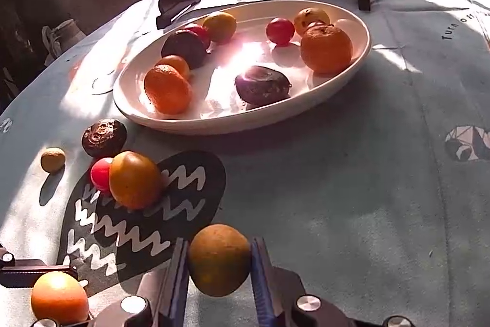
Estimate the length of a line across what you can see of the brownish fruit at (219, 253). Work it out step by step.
Actual span ≈ 2.9 cm
Opposite edges: (219, 223), (219, 297)
Span in pixels = 297 - 223 = 74 px
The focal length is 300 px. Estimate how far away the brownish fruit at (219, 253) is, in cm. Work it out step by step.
Distance = focal length * actual span / span in pixels = 300 * 2.9 / 74 = 11.8 cm
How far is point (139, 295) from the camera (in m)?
0.085
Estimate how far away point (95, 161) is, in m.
0.273
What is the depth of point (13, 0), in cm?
113.9
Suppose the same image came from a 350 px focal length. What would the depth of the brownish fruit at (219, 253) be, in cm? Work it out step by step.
Distance = focal length * actual span / span in pixels = 350 * 2.9 / 74 = 13.7 cm
